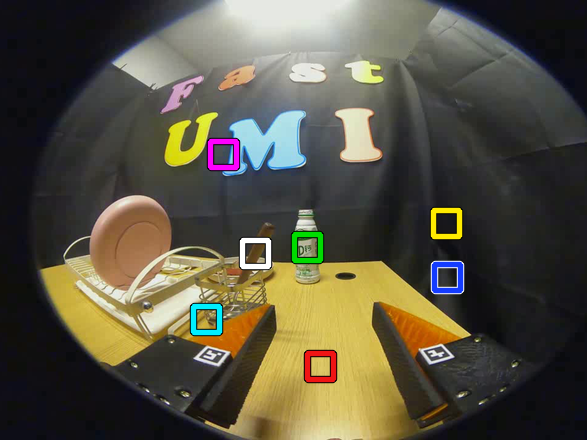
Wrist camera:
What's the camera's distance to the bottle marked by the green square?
478 mm
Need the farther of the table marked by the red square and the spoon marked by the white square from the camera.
The spoon
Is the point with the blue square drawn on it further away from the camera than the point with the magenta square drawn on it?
No
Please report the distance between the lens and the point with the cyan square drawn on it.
258 mm
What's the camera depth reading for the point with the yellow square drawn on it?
530 mm
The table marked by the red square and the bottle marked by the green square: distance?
331 mm
